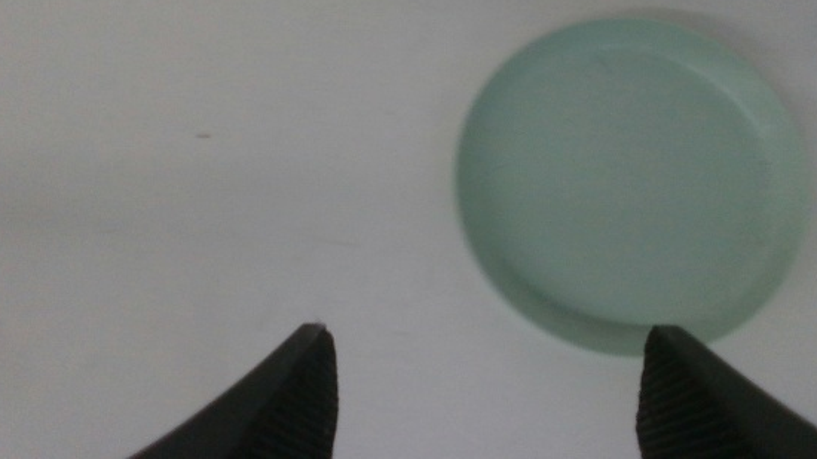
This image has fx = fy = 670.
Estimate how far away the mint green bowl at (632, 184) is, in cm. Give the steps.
Actual size ≈ 19.0 cm
Opposite edges: (460, 217), (802, 151)
Apparent size = √((802 - 460)² + (217 - 151)²) = 348 px
Distance = focal length × actual size / apparent size = 670 × 19.0 / 348 = 36.6 cm
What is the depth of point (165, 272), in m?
0.355
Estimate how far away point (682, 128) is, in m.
0.381
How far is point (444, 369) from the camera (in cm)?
34.8
